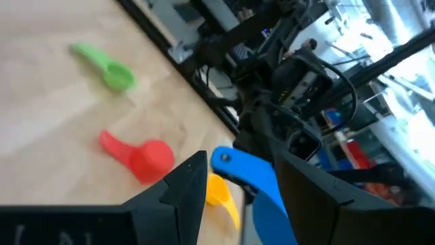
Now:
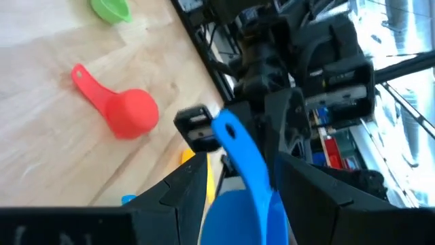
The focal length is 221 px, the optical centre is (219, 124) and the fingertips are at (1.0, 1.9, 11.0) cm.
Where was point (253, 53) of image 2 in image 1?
[247, 90]
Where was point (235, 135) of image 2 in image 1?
[231, 158]
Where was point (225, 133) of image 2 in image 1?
[221, 160]
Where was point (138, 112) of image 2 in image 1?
[156, 158]
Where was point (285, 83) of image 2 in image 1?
[274, 106]
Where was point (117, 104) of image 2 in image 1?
[139, 156]
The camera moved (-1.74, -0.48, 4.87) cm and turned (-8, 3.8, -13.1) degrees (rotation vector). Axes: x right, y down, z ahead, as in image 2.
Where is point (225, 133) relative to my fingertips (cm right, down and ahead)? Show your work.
Same point in image 1: (221, 160)
Lens distortion: small
With the camera's turn undone = (221, 160) rotated by (8, -3.8, 13.1) degrees = (202, 127)
Disparity in x = 202 - 225 = -23 px
Pixels from centre = 202 - 219 = -17 px
Depth = (focal length * move right - pixels from centre * move ahead) / disparity = (221 * (-1.74) - (-17) * 4.87) / (-23) = (-384.54 - (-82.79)) / (-23) = -301.75 / (-23) = 13.1 cm
Right of the camera = (x - centre x) * depth / focal length = (225 - 219) * 13.1 / 221 = 0.4 cm
Down from the camera = (y - centre y) * depth / focal length = (133 - 124) * 13.1 / 221 = 0.5 cm
From the fingertips = (right, down, depth) - fingertips = (0.4, 0.5, 13.1) - (1.0, 1.9, 11.0) = (-0.6, -1.4, 2.1) cm
Between the fingers? no
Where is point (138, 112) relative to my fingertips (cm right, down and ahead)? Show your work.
Same point in image 1: (156, 158)
Lens distortion: small
With the camera's turn undone = (156, 158) rotated by (8, -3.8, 13.1) degrees = (138, 111)
Disparity in y = 111 - 112 = -1 px, too small to triangulate
Depth ≈ 32.5 cm
Right of the camera = (x - centre x) * depth / focal length = (138 - 219) * 32.5 / 221 = -11.9 cm
Down from the camera = (y - centre y) * depth / focal length = (112 - 124) * 32.5 / 221 = -1.8 cm
From the fingertips = (right, down, depth) - fingertips = (-11.9, -1.8, 32.5) - (1.0, 1.9, 11.0) = (-12.9, -3.7, 21.5) cm
Between the fingers? no
